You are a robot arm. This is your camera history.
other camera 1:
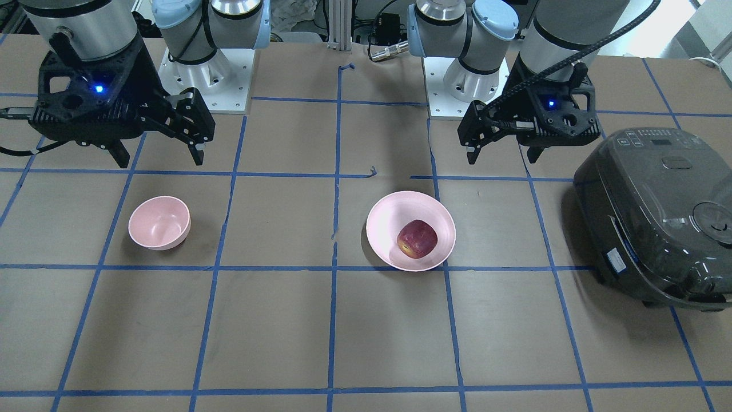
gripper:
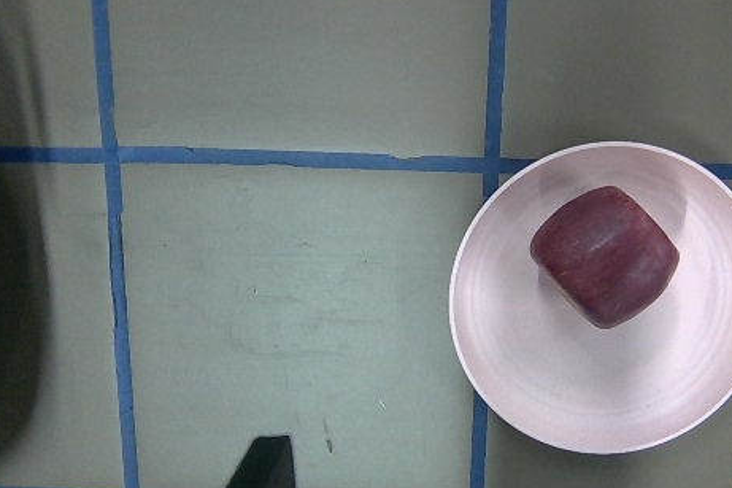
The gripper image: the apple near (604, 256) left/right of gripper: right
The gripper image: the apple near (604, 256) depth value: 405mm
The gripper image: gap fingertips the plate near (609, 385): 344mm
